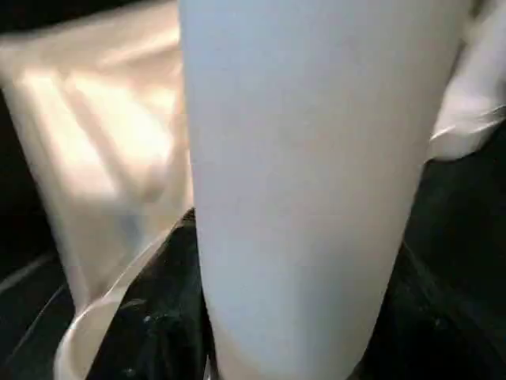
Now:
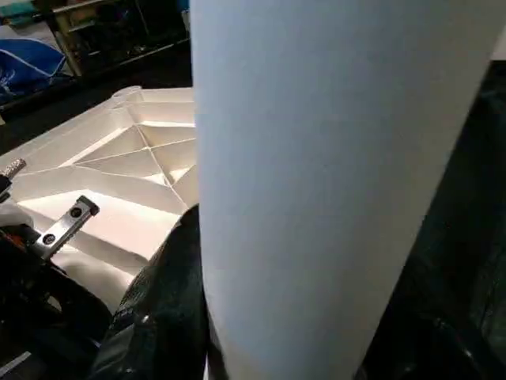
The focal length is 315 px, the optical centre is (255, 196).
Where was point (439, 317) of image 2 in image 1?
on the gripper
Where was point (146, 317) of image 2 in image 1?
on the gripper
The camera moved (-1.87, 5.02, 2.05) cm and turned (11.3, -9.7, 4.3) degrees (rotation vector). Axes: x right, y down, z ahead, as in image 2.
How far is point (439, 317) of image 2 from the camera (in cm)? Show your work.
Match in image 1: it moves with the camera, so can't triangulate
Depth ≈ 6.1 cm
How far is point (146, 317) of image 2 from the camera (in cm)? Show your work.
Match in image 1: it moves with the camera, so can't triangulate
Depth ≈ 5.9 cm
